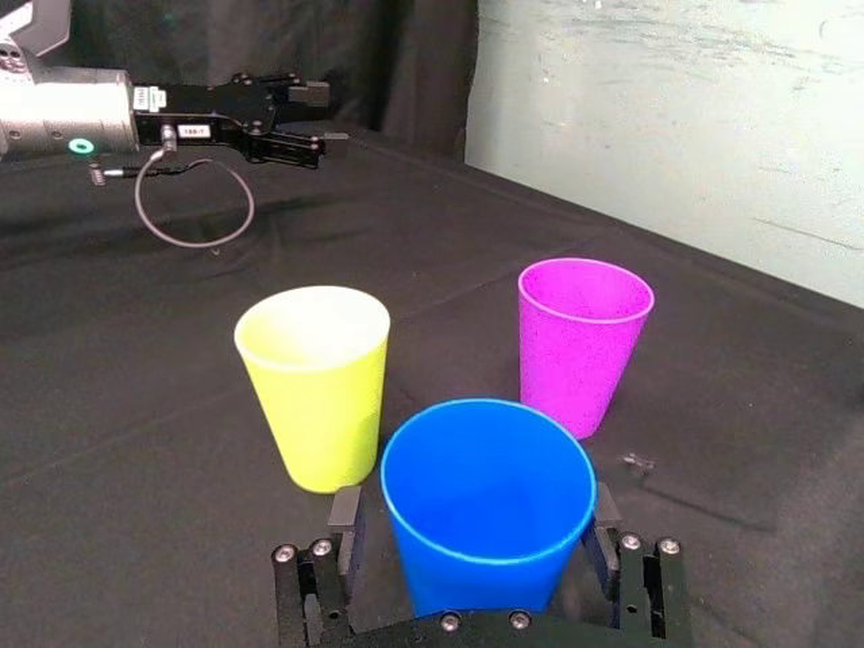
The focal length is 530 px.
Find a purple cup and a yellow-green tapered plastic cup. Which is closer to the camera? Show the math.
Purple cup: at (583, 307), depth: about 29.4 cm
Yellow-green tapered plastic cup: at (311, 343), depth: about 25.3 cm
Depths: 25.3 < 29.4
Closer: yellow-green tapered plastic cup
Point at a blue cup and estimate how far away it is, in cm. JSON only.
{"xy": [490, 486], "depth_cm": 20.0}
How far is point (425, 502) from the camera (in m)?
0.192
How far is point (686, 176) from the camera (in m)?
0.740
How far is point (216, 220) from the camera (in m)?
0.524
